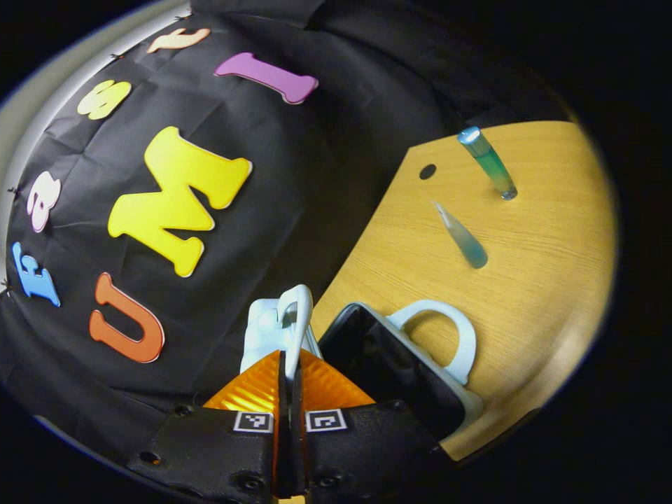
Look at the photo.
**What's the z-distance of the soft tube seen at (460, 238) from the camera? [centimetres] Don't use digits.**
Twenty-three centimetres

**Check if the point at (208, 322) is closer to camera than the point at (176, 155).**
No

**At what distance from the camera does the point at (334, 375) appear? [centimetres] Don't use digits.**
Ten centimetres

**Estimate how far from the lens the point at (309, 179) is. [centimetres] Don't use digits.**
Forty-nine centimetres

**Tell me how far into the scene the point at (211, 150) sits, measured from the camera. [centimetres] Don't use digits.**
Forty-one centimetres

